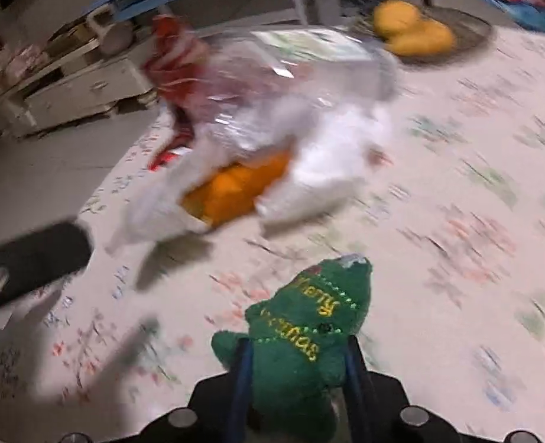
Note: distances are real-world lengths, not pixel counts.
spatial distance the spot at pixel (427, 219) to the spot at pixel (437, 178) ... 0.033m
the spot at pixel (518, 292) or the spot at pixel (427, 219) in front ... the spot at pixel (518, 292)
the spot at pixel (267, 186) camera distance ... 0.197m
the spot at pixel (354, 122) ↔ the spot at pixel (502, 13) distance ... 1.058m
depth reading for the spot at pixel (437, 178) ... 0.188m
